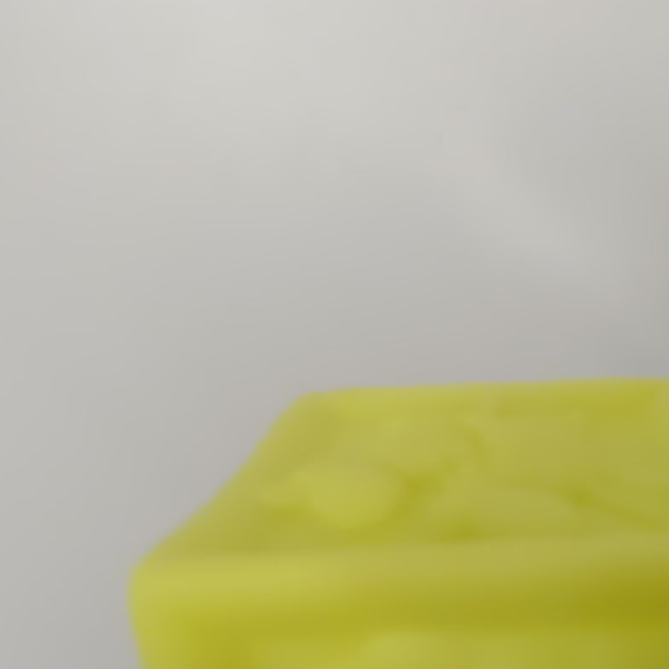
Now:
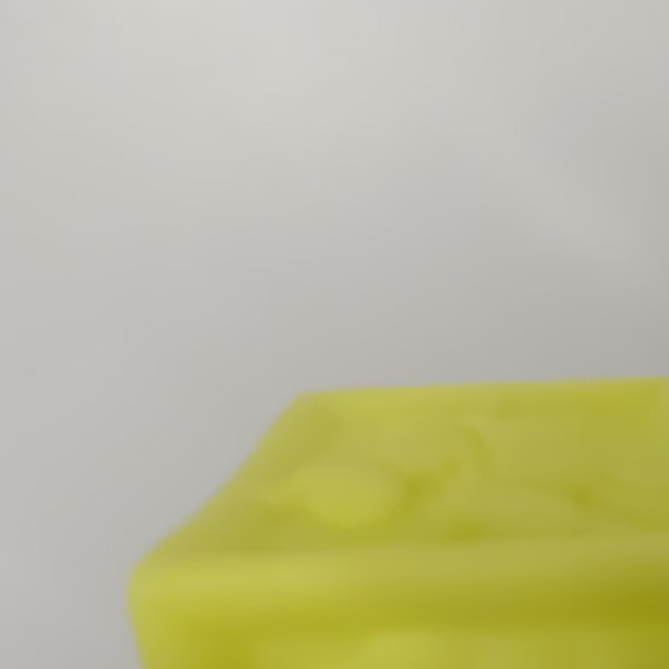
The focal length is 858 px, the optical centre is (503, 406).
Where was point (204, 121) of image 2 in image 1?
[127, 110]
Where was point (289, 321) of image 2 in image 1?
[238, 358]
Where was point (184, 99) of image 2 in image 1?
[102, 83]
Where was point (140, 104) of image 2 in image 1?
[47, 90]
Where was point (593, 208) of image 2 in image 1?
[614, 218]
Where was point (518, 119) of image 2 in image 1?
[521, 108]
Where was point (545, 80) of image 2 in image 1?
[555, 58]
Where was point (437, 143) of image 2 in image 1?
[419, 138]
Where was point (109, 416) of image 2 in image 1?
[19, 474]
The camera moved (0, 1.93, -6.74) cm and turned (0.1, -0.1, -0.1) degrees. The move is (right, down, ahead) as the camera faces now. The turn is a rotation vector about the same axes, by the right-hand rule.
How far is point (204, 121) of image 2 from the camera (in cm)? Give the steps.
Same point in image 1: (127, 110)
Lens distortion: small
With the camera's turn undone = (127, 110) rotated by (-0.1, 0.1, 0.1) degrees = (130, 111)
Disparity in x = 130 - 204 = -74 px
Pixels from centre = 130 - 503 = -373 px
Depth = (focal length * move right - pixels from centre * move ahead) / disparity = (858 * 0 - (-373) * (-6.74)) / (-74) = (0 - 2514.02) / (-74) = -2514.02 / (-74) = 34.0 cm
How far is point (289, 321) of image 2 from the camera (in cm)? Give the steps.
Same point in image 1: (238, 358)
Lens distortion: small
With the camera's turn undone = (238, 358) rotated by (-0.1, 0.1, 0.1) degrees = (240, 359)
Disparity in x = 240 - 289 = -49 px
Pixels from centre = 240 - 503 = -263 px
Depth = (focal length * move right - pixels from centre * move ahead) / disparity = (858 * 0 - (-263) * (-6.74)) / (-49) = (0 - 1772.62) / (-49) = -1772.62 / (-49) = 36.2 cm
